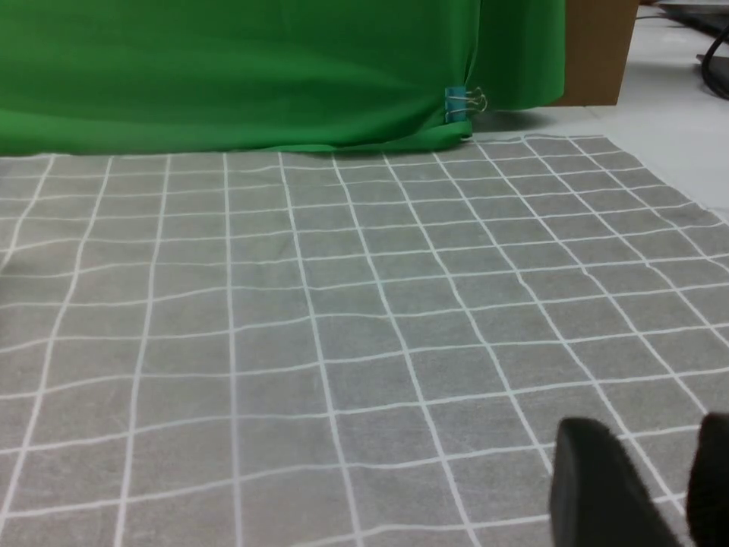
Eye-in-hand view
**Question:** Point [320, 197] vs point [579, 379]: is the first one nearer the camera?
**Answer:** nope

**Question:** I'd like the distance from the camera to point [642, 197].
**Answer:** 523 mm

**Question:** From the camera, how far is point [624, 160]?
**Answer:** 587 mm

**Question:** Work out how far point [85, 124] is from the camera's viewpoint.
**Answer:** 588 mm

**Question:** How far away does point [613, 226] sit from the point where this was shot?
**Answer:** 483 mm

**Question:** Estimate the true distance between point [408, 232] and point [579, 379].
**Answer:** 175 mm

**Question:** How far into the scene is point [408, 232], counting from the camera?
**Answer:** 474 mm

